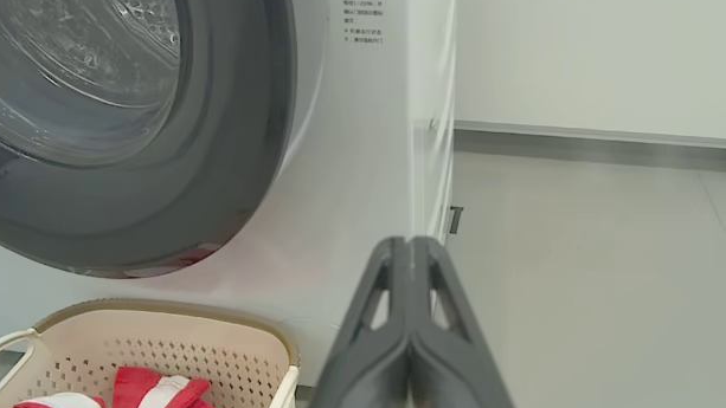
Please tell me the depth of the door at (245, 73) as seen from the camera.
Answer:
40.3 cm
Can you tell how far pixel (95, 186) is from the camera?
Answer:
50.3 cm
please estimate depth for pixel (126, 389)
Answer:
58.9 cm
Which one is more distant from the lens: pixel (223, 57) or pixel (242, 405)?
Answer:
Pixel (242, 405)
